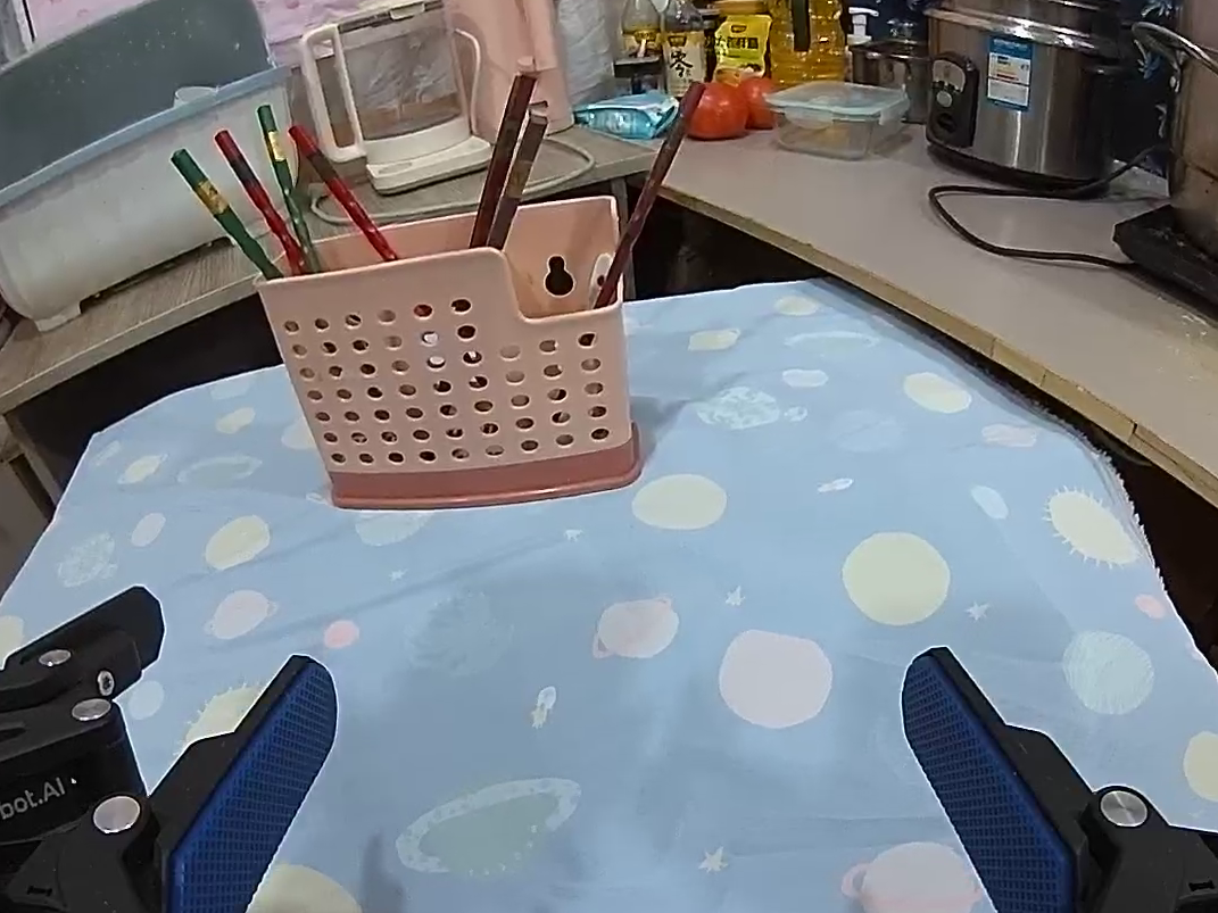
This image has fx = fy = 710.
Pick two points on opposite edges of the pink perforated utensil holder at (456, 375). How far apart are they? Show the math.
True span ≈ 16.0 cm
Edges: (433, 218), (472, 503)
Apparent span = √((472 − 433)² + (503 − 218)²) = 288 px
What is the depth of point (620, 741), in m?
0.267
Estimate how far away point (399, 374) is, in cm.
34.5
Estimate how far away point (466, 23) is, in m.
0.729
